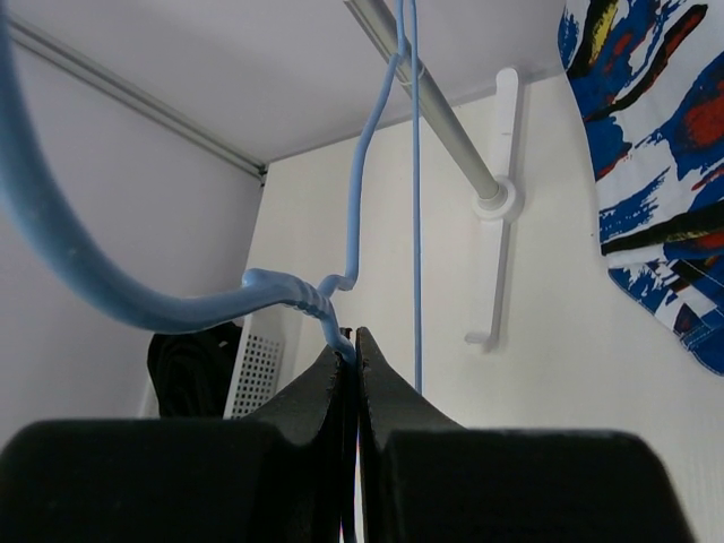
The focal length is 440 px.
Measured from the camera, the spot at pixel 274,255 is 81.0 centimetres away.
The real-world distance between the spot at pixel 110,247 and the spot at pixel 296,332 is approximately 34.7 centimetres.
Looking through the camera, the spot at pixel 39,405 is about 65.2 centimetres away.
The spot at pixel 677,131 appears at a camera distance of 29.2 centimetres.
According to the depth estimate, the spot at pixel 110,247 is 73.6 centimetres from the camera.
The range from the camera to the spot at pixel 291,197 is 82.9 centimetres.
